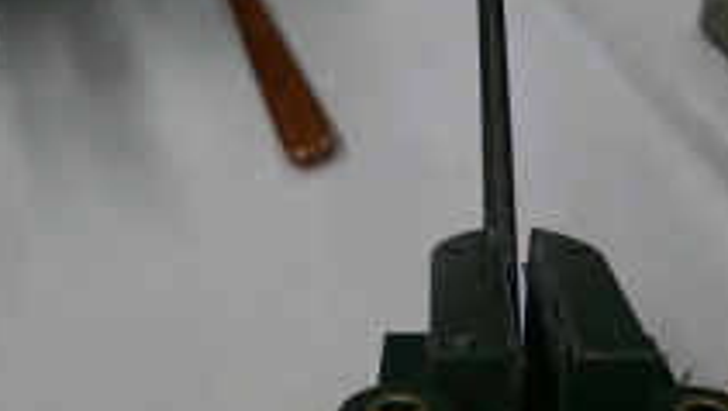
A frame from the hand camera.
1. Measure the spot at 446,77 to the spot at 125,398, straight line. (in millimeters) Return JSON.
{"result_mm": 134}
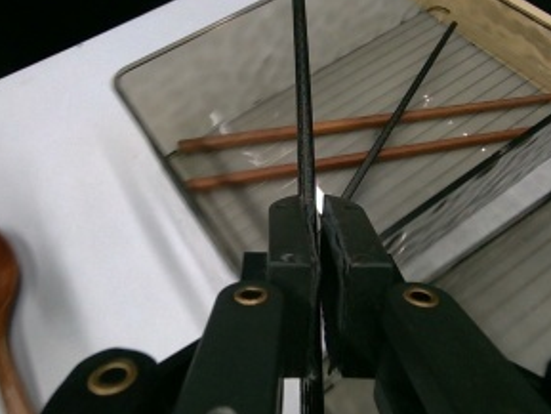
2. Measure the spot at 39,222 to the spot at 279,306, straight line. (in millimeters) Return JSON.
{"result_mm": 252}
